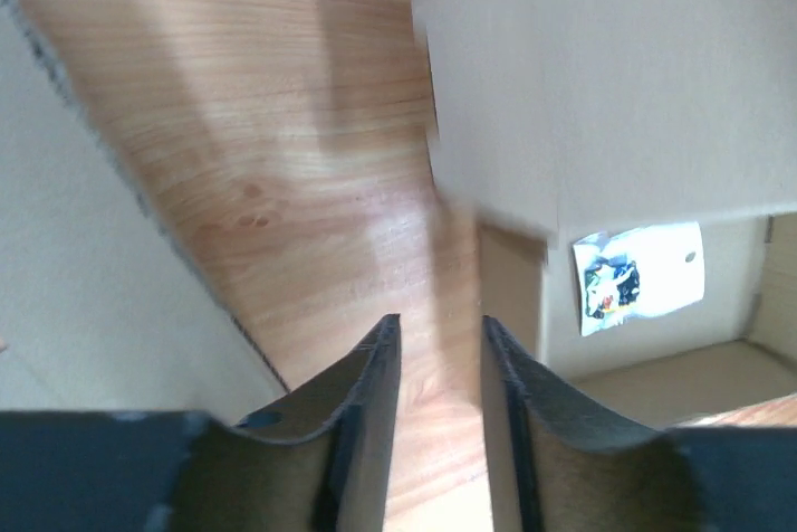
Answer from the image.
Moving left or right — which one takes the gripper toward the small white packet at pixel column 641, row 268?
Right.

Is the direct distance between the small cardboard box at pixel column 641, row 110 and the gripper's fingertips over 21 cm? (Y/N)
N.

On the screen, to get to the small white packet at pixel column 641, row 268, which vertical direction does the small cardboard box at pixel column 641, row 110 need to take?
Down.

